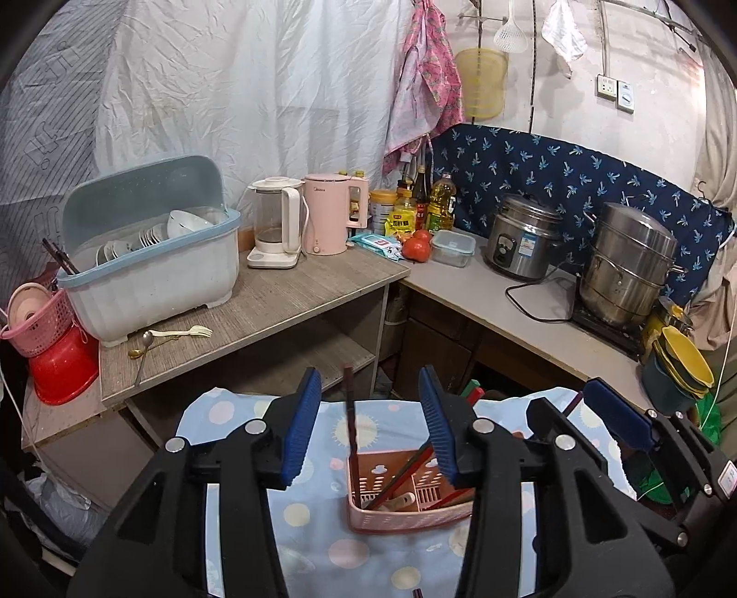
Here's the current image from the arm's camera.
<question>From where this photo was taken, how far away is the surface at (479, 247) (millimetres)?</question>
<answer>1126 mm</answer>
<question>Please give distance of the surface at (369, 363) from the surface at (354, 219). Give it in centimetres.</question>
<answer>49.3 cm</answer>
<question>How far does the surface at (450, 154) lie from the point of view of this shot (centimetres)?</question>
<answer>117.5 cm</answer>
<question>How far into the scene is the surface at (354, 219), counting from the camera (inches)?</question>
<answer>33.3 in</answer>
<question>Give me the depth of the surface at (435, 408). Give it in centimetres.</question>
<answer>9.7 cm</answer>
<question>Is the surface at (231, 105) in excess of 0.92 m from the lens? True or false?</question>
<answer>false</answer>
